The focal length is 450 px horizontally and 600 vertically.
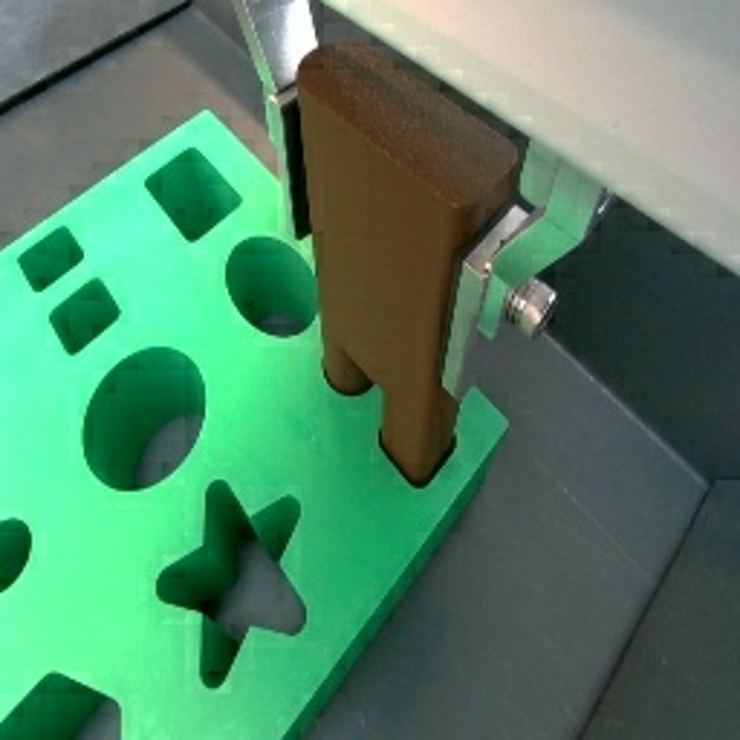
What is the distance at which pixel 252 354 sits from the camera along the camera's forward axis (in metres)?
0.210

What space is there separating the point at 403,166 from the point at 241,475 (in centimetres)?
11.9

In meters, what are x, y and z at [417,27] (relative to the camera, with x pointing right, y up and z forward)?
(0.010, 0.047, 0.082)

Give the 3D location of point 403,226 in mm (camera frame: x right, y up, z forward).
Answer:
(11, 28, 117)

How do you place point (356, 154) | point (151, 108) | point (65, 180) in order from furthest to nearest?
point (151, 108) → point (65, 180) → point (356, 154)

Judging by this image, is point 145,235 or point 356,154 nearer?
point 356,154

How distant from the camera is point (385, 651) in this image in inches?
7.96

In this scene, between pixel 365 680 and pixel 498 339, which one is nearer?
pixel 365 680

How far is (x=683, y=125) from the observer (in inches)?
2.41

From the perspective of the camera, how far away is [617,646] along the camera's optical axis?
0.662 feet

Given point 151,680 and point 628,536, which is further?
point 628,536

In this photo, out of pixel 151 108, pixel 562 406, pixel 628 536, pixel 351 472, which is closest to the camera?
pixel 351 472

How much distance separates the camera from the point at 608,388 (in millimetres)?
253

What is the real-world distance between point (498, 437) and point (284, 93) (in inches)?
5.30

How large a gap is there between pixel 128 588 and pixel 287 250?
139mm

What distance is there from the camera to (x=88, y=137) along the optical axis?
34.6 cm

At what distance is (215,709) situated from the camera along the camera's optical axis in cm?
14.9

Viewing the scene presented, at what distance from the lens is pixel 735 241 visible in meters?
0.064

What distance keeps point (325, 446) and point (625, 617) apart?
0.152m

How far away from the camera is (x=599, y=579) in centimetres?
21.3

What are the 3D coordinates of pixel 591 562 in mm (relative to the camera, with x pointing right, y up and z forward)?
(111, -70, 216)

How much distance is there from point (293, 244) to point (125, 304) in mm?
86

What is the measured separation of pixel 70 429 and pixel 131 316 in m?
0.048
